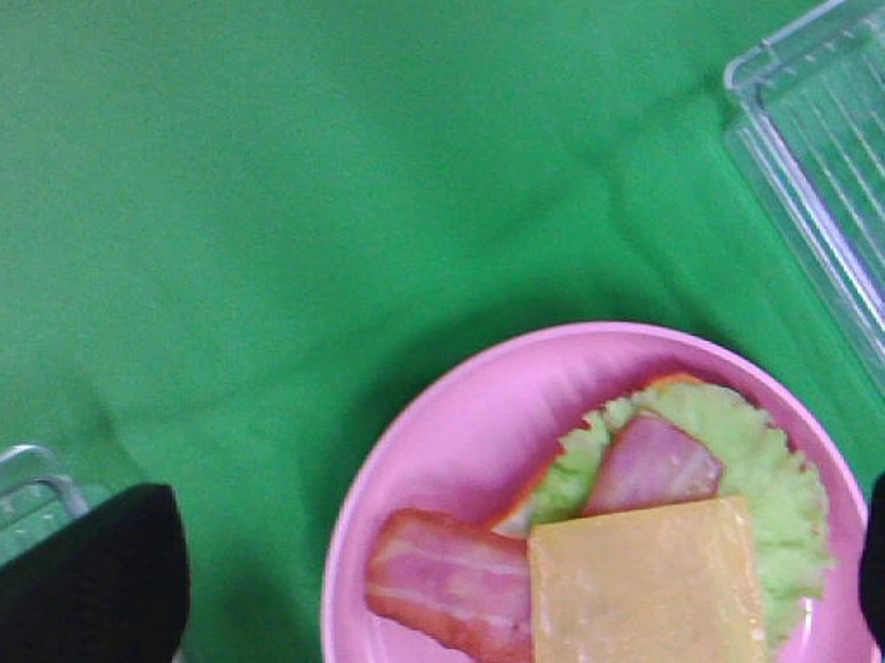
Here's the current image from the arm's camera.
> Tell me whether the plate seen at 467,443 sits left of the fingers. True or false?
True
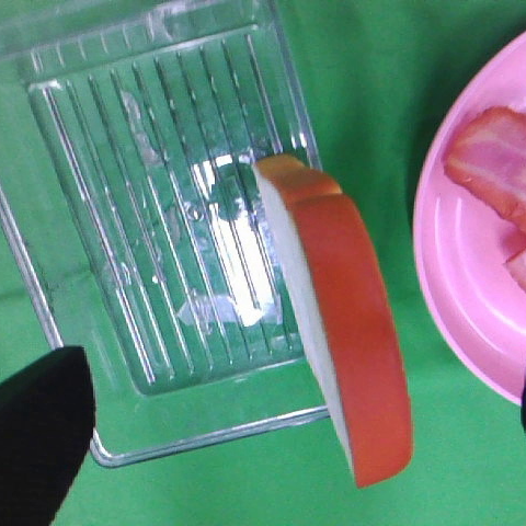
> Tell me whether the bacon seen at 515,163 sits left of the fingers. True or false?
False
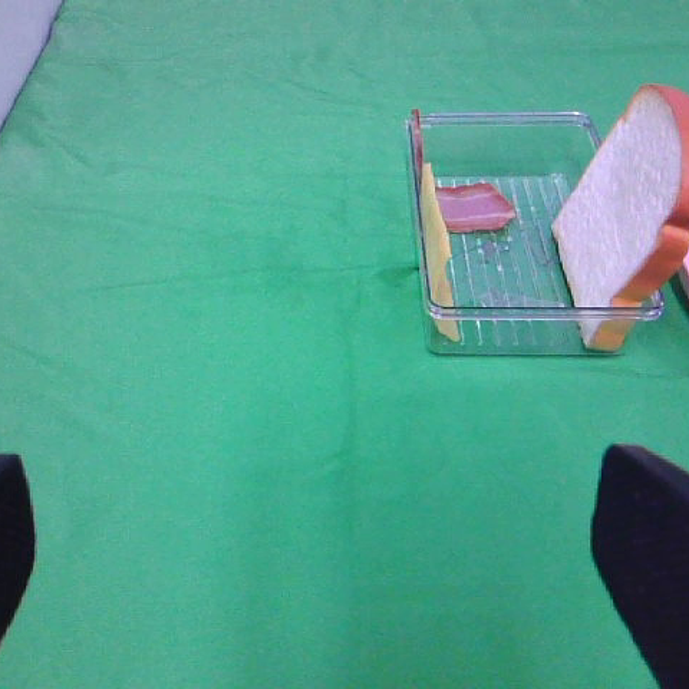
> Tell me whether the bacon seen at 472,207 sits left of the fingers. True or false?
False
